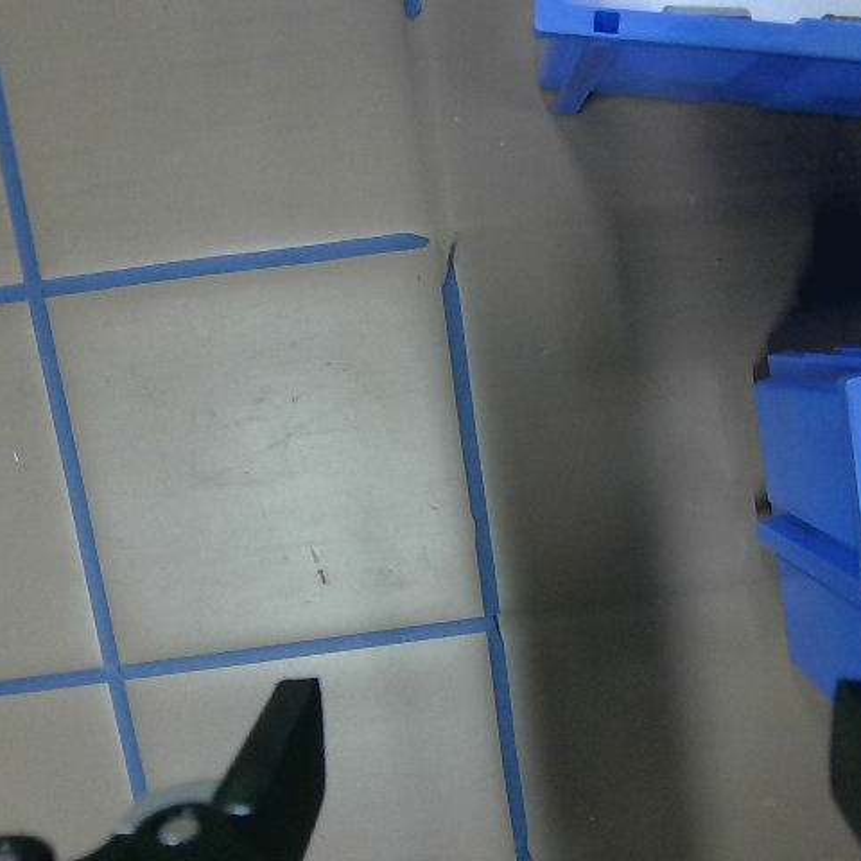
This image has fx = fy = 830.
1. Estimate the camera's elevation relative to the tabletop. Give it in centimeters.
49.9 cm
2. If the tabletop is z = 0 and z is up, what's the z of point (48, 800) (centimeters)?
0.0 cm
